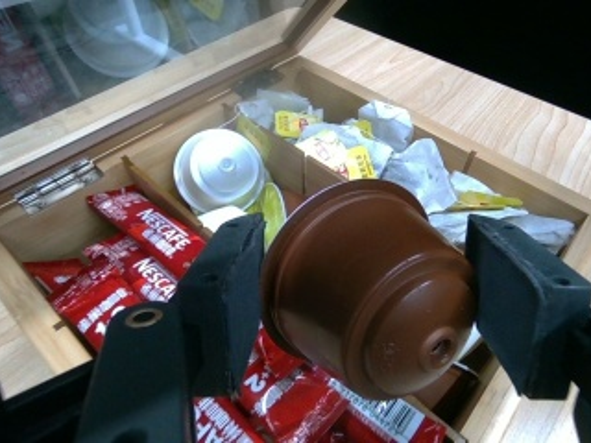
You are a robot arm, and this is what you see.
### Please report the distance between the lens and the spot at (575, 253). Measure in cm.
around 17.8 cm

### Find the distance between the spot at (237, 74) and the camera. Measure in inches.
around 10.0 in

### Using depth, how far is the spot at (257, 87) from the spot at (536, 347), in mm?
around 240 mm

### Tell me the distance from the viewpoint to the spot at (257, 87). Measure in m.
around 0.267 m

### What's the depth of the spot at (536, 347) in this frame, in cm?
around 6.4 cm

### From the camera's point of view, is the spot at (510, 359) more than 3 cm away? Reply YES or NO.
YES

